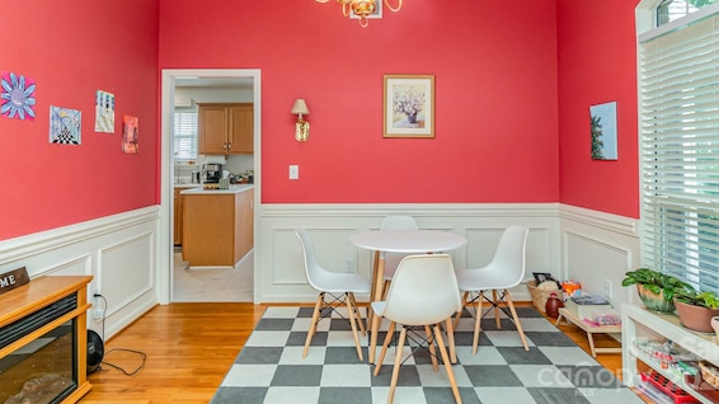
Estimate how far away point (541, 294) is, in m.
3.51
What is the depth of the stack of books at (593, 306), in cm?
292.7
